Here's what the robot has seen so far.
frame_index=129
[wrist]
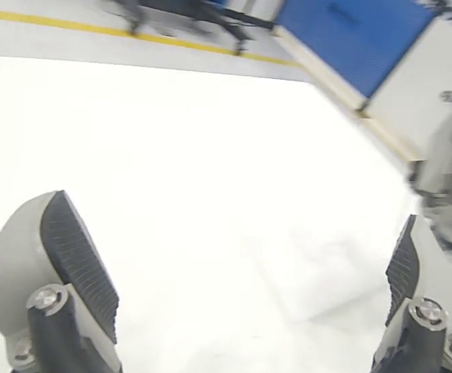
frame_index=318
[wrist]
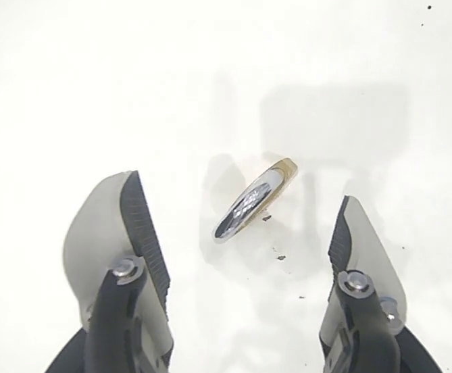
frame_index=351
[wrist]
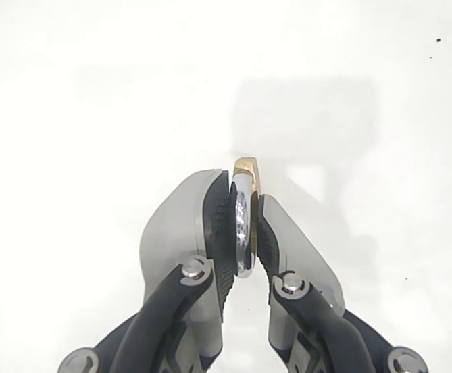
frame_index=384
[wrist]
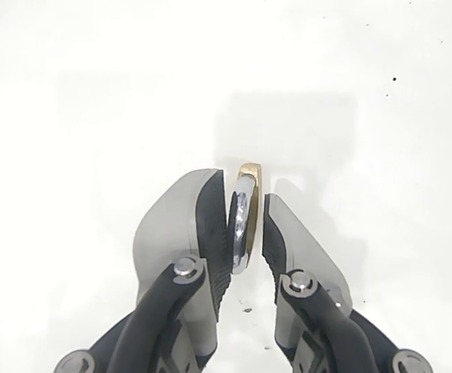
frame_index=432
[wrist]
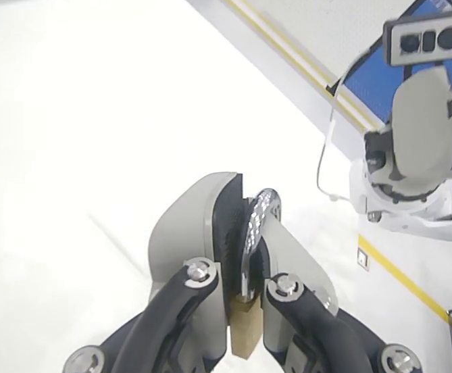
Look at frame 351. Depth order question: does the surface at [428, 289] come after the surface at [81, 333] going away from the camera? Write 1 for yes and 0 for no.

0

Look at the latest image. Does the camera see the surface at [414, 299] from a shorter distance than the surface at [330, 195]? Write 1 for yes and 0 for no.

0

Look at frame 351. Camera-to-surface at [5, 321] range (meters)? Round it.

Relative to the camera, the surface at [5, 321] sits at a depth of 0.2 m.

